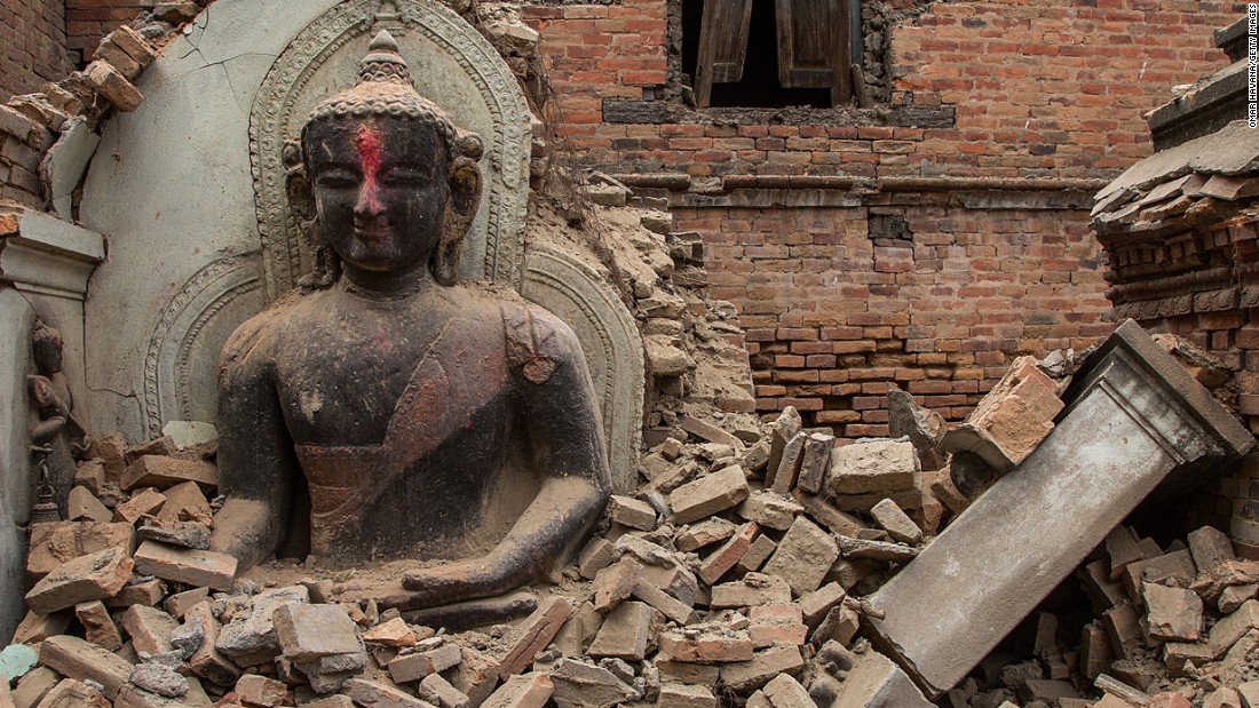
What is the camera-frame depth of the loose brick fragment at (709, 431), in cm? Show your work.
Edge pixels: (681, 419), (743, 449)
Real size across the view: about 27.2 cm
Size in the image = sqrt((743 - 681)^2 + (449 - 419)^2) = 69 px
Focal length: about 990 px
Distance = focal length * real size / size in the image = 990 * 27.2 / 69 = 390.3 cm
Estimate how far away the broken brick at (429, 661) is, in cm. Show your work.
Edge pixels: (388, 673), (461, 654)
Real size across the view: about 20.0 cm
Size in the image = sqrt((461 - 388)^2 + (673 - 654)^2) = 75 px
Distance = focal length * real size / size in the image = 990 * 20.0 / 75 = 264.0 cm
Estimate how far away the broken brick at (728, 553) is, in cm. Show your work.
Edge pixels: (701, 579), (758, 527)
Real size across the view: about 25.5 cm
Size in the image = sqrt((758 - 701)^2 + (579 - 527)^2) = 77 px
Distance = focal length * real size / size in the image = 990 * 25.5 / 77 = 327.9 cm
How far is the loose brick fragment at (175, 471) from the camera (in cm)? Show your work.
Edge pixels: (120, 476), (217, 475)
Real size across the view: about 32.3 cm
Size in the image = sqrt((217 - 120)^2 + (476 - 475)^2) = 97 px
Distance = focal length * real size / size in the image = 990 * 32.3 / 97 = 329.7 cm
